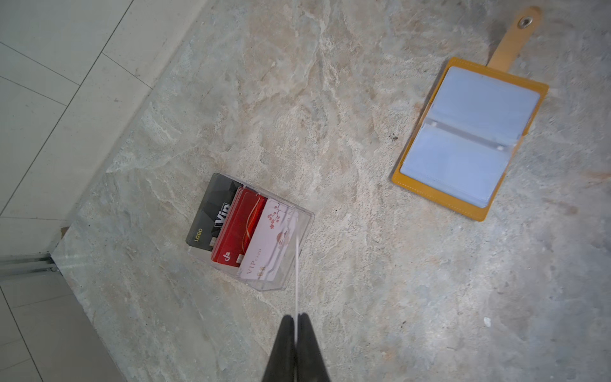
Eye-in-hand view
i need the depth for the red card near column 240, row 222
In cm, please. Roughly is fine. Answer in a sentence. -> In this image, the depth of the red card near column 240, row 222 is roughly 25 cm.
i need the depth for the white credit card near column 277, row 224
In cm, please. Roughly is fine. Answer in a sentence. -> In this image, the depth of the white credit card near column 277, row 224 is roughly 26 cm.
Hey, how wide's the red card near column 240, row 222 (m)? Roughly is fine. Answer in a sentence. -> Measured across, the red card near column 240, row 222 comes to 0.04 m.
